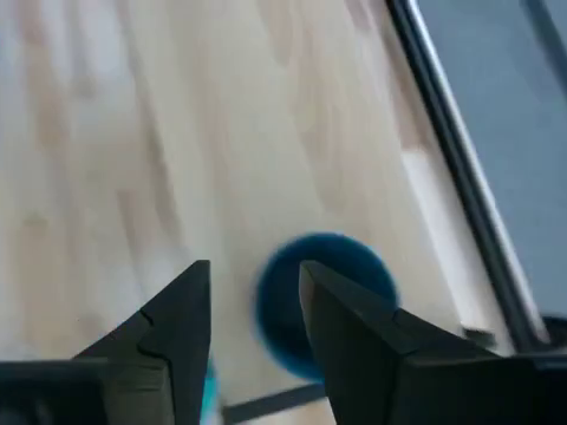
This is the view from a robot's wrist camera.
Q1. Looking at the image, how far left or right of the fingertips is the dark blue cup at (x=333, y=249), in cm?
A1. It comes to 4.8 cm to the right.

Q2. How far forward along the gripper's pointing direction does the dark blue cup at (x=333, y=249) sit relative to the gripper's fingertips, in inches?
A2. About 3.9 in along the axis.

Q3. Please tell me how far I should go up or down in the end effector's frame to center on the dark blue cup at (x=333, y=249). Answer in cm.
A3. Go 4.0 cm down.

